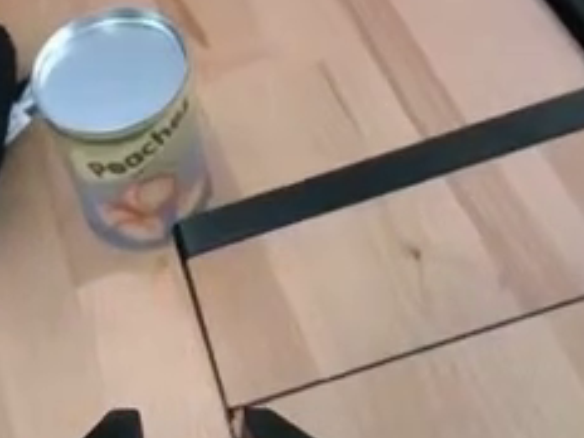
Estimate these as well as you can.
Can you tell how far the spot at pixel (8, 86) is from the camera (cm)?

42.2 cm

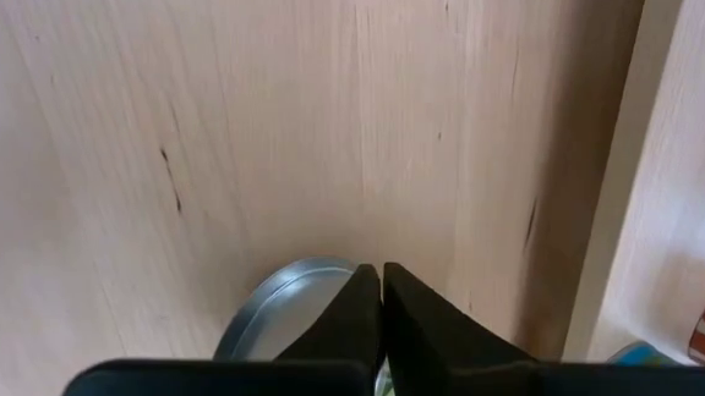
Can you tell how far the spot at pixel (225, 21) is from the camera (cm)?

11.5 cm

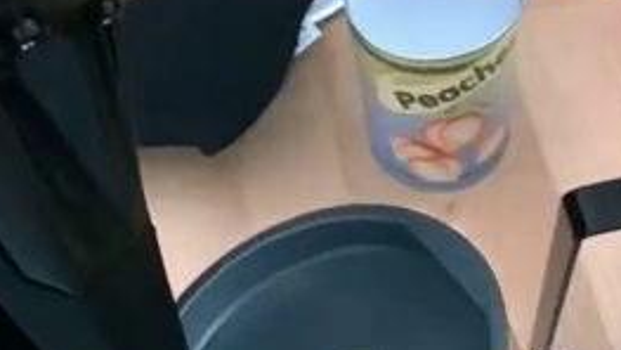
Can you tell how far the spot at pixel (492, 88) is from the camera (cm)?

29.7 cm

